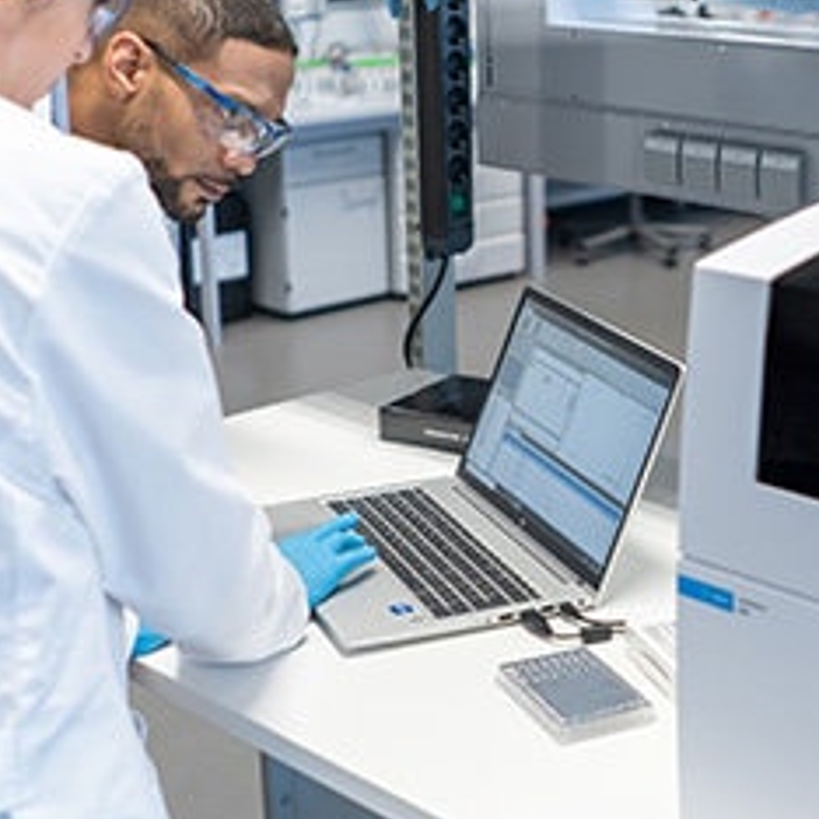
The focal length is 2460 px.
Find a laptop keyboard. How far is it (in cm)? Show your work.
Pixel: (435, 554)
Edge pixels: (344, 498), (509, 603)
Size in pixels = sqrt((509 - 344)^2 + (603 - 498)^2) = 196 px
Actual size: about 19.9 cm
Distance from the camera = focal length * actual size / size in pixels = 2460 * 19.9 / 196 = 249.8 cm
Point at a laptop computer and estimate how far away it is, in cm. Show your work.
Pixel: (512, 488)
Edge pixels: (351, 649), (652, 348)
Size in pixels = sqrt((652 - 351)^2 + (649 - 348)^2) = 426 px
Actual size: about 43.3 cm
Distance from the camera = focal length * actual size / size in pixels = 2460 * 43.3 / 426 = 250.0 cm
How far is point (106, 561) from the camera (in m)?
2.041
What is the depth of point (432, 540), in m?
2.550
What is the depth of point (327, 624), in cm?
235.6
